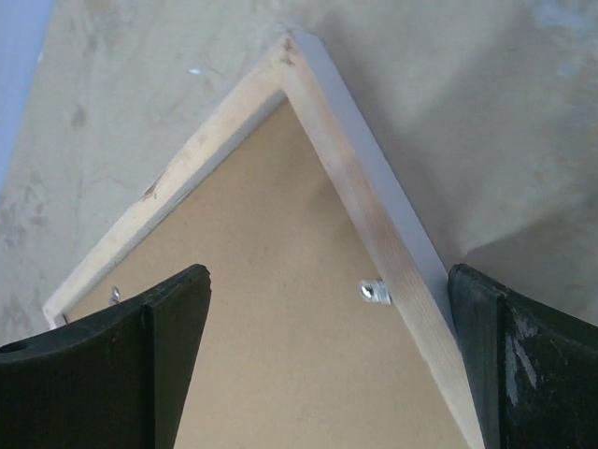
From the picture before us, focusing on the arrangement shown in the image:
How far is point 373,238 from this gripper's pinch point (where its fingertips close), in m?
0.021

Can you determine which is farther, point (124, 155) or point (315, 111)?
point (124, 155)

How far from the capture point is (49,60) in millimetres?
318

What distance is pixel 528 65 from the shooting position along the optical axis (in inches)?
4.83

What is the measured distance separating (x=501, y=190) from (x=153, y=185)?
184 millimetres

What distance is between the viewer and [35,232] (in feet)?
1.293

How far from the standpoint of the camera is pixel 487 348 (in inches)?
4.27

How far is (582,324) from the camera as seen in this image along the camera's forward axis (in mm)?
85

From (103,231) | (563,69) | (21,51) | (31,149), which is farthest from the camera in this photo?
(31,149)

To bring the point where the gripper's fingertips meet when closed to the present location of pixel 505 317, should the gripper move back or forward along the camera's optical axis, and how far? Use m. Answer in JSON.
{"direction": "back", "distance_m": 0.052}

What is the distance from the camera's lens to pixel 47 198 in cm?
36.5

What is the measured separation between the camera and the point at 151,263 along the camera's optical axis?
26.6 cm

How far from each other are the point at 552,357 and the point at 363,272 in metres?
0.093

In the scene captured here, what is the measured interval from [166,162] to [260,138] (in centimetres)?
8.6

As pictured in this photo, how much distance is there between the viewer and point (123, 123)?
0.886 feet

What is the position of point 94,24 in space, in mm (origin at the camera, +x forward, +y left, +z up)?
(271, 130, 128)

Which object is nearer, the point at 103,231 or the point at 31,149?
the point at 103,231

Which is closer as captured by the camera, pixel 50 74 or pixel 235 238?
pixel 235 238

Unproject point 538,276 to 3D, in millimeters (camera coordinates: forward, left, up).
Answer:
(130, -81, -18)

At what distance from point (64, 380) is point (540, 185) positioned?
136mm

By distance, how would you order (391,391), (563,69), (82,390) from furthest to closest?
(391,391)
(563,69)
(82,390)

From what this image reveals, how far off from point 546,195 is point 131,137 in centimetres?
23.9

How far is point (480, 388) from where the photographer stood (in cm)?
11.3

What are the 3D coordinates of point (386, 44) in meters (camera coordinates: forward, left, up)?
(0.151, -0.033, 0.068)

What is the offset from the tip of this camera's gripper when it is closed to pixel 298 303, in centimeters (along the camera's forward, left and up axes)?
(4.2, 1.1, -1.9)

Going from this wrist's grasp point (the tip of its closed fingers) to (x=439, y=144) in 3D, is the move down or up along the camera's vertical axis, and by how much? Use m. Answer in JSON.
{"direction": "up", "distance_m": 0.047}
